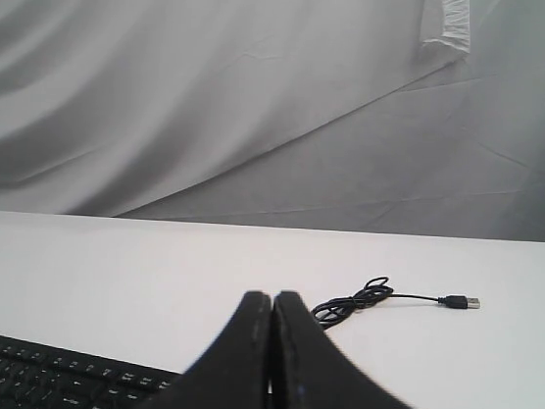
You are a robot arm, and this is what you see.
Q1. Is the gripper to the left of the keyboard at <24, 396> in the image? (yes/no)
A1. No

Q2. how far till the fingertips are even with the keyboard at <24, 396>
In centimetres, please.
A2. Looks like 23.0cm.

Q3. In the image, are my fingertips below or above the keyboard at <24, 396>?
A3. The fingertips appear above the keyboard at <24, 396> in the image.

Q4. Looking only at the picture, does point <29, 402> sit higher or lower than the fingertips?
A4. In the picture, point <29, 402> appears lower than the fingertips.

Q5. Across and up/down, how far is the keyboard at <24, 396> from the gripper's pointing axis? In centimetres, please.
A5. The gripper should go 19.9cm to the left and 21.0cm down.

